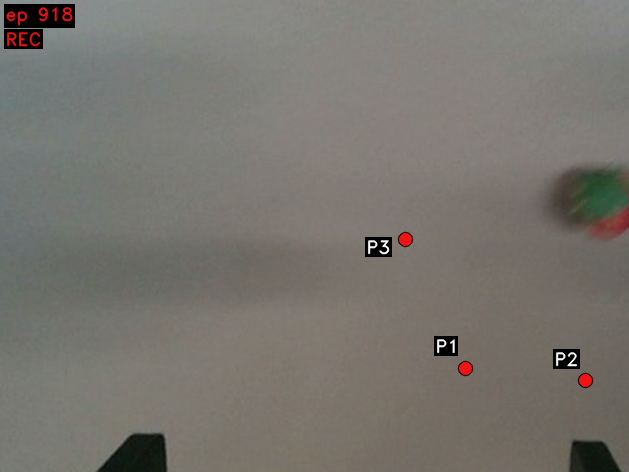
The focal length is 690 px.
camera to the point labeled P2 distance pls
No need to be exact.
339 millimetres
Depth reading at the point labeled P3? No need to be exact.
332 millimetres
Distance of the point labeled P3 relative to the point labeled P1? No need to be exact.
76 millimetres
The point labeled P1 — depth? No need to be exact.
346 millimetres
